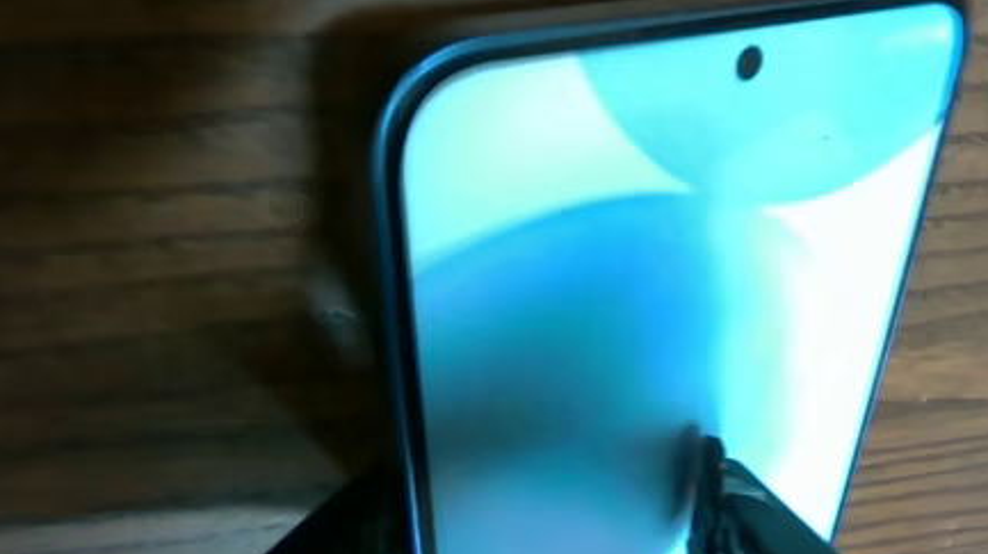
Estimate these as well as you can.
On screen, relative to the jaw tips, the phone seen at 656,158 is higher.
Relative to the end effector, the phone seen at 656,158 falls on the right.
